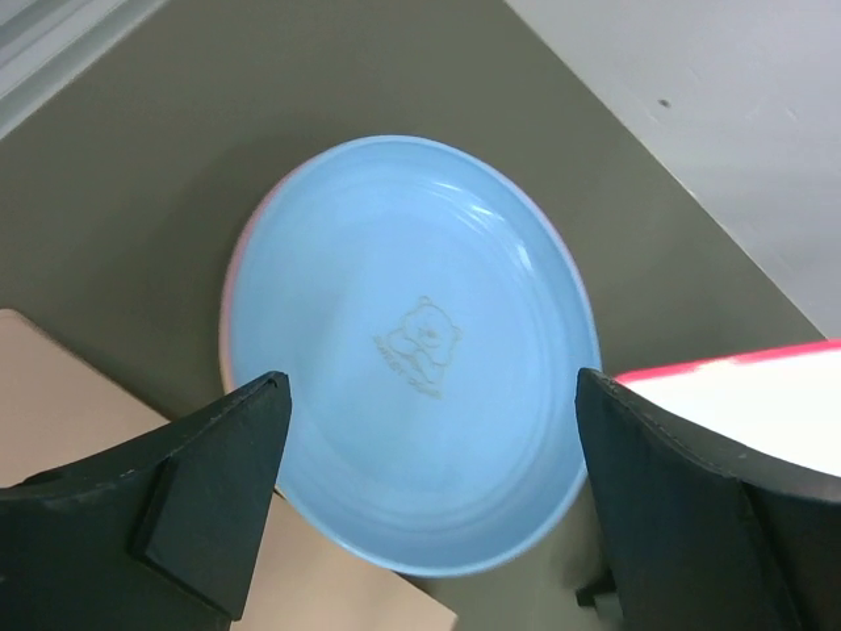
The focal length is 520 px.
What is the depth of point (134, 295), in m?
0.222
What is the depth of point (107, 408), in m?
0.204
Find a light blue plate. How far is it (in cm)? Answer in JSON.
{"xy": [413, 292], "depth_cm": 26.6}
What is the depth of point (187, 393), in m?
0.223
